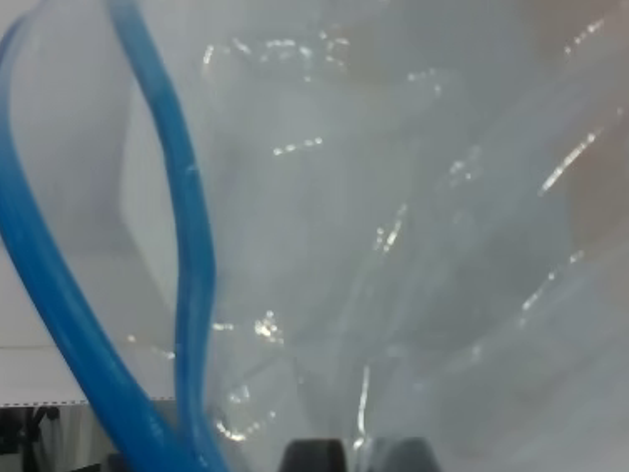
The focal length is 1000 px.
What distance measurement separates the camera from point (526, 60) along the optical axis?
1.077 feet

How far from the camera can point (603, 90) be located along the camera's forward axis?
305 millimetres

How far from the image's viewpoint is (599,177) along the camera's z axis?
29.7 cm

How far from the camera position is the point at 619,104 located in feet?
0.98

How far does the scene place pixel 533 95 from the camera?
1.059 feet

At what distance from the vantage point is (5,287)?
5.003 feet

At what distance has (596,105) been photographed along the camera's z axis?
0.998 ft

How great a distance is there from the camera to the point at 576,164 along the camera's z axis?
0.30 m
